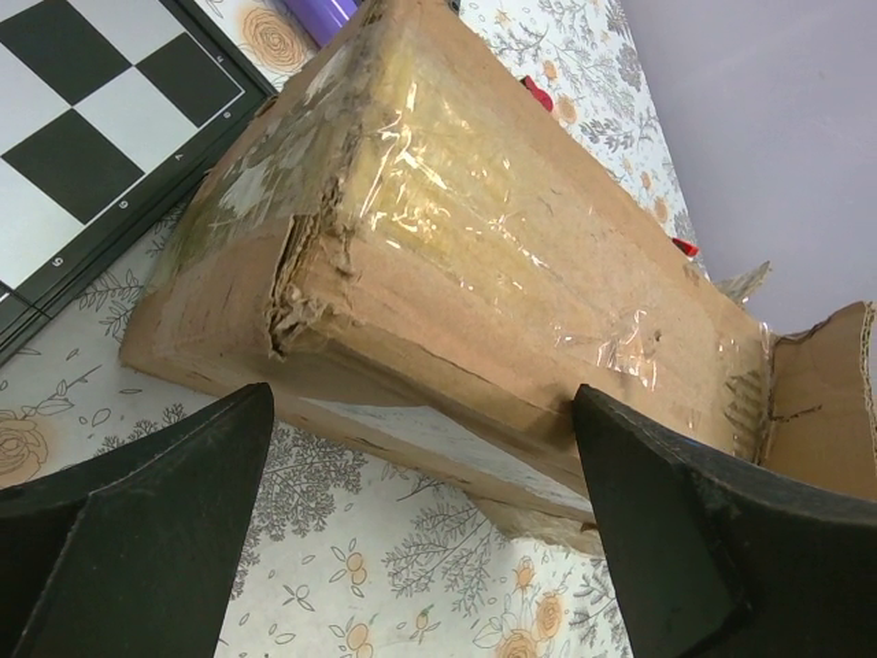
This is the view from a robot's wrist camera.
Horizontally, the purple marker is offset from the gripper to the left.
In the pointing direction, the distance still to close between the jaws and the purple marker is 0.253 m.
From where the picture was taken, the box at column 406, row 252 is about 0.114 m away.
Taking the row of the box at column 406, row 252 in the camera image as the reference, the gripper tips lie below it.
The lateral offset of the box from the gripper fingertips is 0.003 m left.
